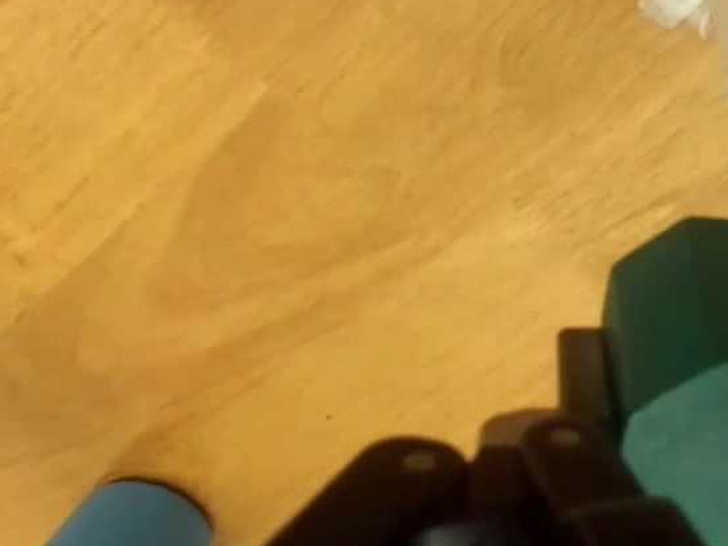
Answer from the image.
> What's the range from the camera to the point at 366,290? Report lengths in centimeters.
34.3 centimeters
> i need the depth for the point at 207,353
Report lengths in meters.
0.374 meters
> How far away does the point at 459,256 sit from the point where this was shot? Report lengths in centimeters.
32.8 centimeters
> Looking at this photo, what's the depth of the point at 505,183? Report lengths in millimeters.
310 millimeters
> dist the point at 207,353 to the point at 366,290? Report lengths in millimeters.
69 millimeters
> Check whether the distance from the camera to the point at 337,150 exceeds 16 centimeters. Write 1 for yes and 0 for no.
1
